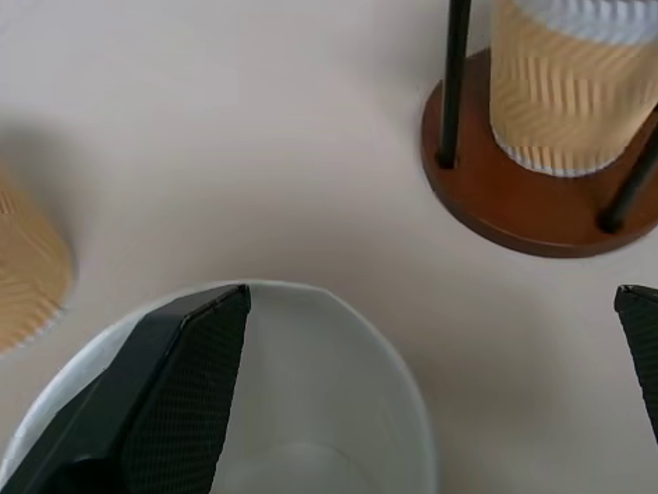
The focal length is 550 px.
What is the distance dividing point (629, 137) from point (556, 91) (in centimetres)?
4.1

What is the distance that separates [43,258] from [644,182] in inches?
8.17

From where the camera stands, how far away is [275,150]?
242mm

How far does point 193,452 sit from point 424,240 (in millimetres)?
149

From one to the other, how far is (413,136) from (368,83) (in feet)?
0.120

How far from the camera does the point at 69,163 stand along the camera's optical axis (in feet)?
0.831

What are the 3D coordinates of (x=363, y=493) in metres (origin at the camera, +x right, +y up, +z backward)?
(0.010, -0.075, -0.164)

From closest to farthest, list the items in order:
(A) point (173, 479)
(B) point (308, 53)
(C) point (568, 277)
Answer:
(A) point (173, 479)
(C) point (568, 277)
(B) point (308, 53)

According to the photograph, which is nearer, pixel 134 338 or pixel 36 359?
pixel 134 338

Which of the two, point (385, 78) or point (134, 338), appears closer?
point (134, 338)

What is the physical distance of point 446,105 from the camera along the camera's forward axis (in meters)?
0.190

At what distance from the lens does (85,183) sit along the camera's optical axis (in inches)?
9.73

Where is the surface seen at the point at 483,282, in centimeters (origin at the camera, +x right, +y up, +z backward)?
(5.7, -1.3, -19.9)

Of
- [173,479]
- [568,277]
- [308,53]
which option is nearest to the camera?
[173,479]

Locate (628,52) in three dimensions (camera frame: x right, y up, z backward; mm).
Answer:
(83, 55, -147)

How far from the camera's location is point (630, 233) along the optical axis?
0.622 feet

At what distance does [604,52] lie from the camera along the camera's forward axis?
5.85 inches

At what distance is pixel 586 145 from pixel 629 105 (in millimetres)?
22

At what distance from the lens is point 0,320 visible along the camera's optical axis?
197 millimetres

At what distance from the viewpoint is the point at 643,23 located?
0.450ft

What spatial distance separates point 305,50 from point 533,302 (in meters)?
0.159

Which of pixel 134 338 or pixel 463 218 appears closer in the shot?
pixel 134 338

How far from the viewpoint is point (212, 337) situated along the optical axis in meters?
0.085
